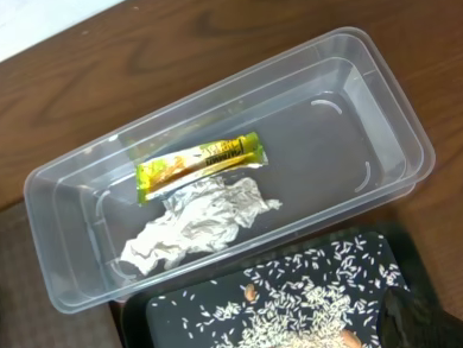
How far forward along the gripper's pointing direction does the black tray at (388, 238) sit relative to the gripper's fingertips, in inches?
9.0 in

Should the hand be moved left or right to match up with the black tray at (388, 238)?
right

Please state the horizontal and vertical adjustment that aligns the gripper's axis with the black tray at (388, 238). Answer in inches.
7.4 in right, 5.0 in down

